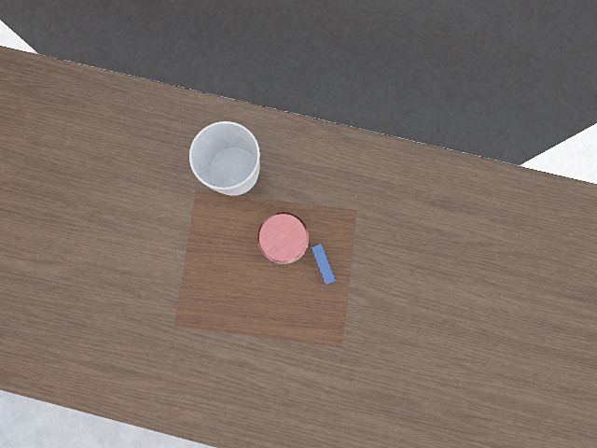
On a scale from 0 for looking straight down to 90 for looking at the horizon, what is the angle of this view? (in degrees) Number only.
8
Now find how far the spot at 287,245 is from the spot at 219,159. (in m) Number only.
0.198
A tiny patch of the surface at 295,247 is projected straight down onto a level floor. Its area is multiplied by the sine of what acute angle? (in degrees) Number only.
90
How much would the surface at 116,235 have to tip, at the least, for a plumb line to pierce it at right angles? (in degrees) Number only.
0
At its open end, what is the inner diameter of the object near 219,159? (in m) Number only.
0.102
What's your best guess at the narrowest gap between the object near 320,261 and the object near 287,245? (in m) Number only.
0.007
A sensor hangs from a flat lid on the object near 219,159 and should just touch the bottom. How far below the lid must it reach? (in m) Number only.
0.086
